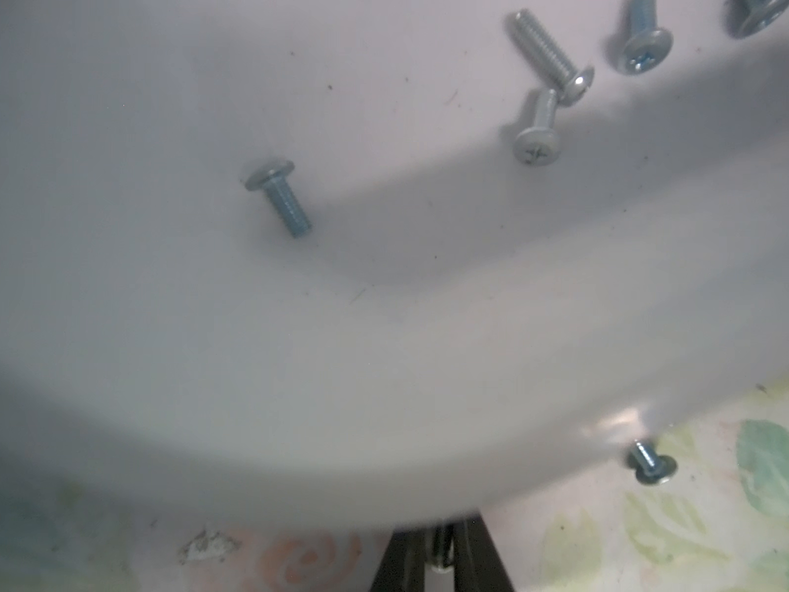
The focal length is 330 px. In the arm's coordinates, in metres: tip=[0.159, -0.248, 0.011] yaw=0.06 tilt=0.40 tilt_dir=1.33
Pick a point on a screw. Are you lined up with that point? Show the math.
Screw: pixel (574, 81)
Where the gripper would land: (440, 503)
Error right in the picture ≈ 0.037 m
Error up in the picture ≈ 0.109 m
Picture right, in the arm's axes = (cos(yaw), sin(yaw)) = (cos(0.06), sin(0.06)) = (0.998, 0.060)
Picture up, in the arm's axes = (-sin(yaw), cos(yaw)) = (-0.060, 0.998)
Move = error right × picture right + error up × picture up = 0.037 × (0.998, 0.060) + 0.109 × (-0.060, 0.998) = (0.030, 0.111) m
Goal = tip + move = (0.159, -0.248) + (0.030, 0.111) = (0.189, -0.137) m
Distance to move = √(0.030² + 0.111²) = 0.115 m
Lined up (within 0.02 m)? 0.115 ≥ 0.02, so no
